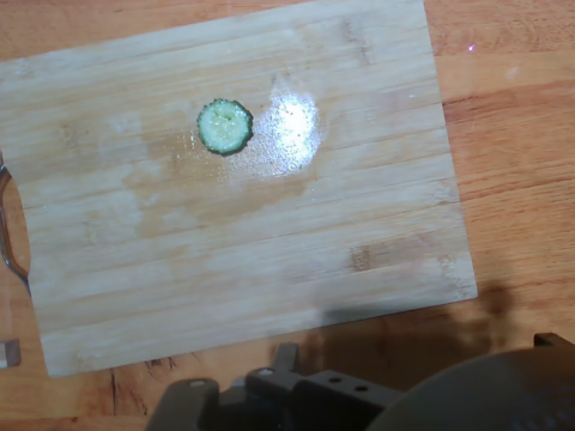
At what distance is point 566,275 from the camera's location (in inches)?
16.23

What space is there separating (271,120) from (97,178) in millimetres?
138

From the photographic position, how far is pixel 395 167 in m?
0.41

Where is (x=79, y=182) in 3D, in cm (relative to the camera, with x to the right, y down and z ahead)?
(-15.6, -2.5, 41.9)

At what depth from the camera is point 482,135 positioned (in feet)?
1.36

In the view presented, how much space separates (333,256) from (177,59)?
7.45 inches

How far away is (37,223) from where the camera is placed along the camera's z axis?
0.42 metres

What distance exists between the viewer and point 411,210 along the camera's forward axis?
15.97 inches

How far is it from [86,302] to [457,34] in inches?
13.80

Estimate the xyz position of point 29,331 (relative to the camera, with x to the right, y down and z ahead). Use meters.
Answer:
(-0.202, 0.091, 0.440)

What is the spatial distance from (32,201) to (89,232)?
0.05 meters

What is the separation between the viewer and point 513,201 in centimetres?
41.4

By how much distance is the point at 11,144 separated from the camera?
0.42 meters

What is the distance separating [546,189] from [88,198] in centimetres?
35.2

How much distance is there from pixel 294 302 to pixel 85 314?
0.520 ft

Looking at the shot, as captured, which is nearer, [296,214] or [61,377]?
[296,214]

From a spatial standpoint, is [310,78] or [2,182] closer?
[310,78]

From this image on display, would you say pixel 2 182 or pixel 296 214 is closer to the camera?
pixel 296 214

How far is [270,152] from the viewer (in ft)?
1.35

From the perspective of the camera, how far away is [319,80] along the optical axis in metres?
0.41

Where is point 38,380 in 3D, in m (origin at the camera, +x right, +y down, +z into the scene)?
(-0.195, 0.130, 0.441)
